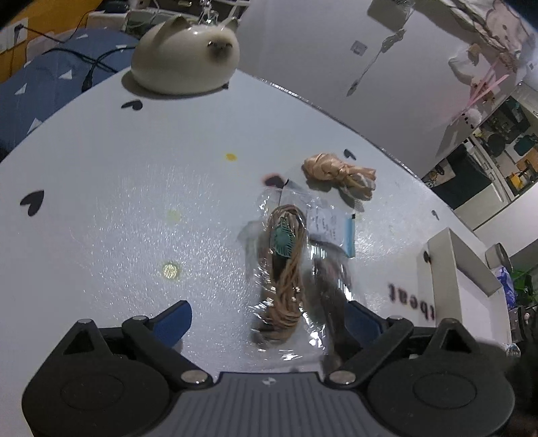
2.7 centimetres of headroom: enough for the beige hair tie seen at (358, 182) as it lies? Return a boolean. False
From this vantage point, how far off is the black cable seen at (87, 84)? 37.4 centimetres.
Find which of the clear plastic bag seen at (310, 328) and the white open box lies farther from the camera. The white open box.
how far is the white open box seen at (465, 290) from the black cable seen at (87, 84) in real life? 93.7 centimetres.
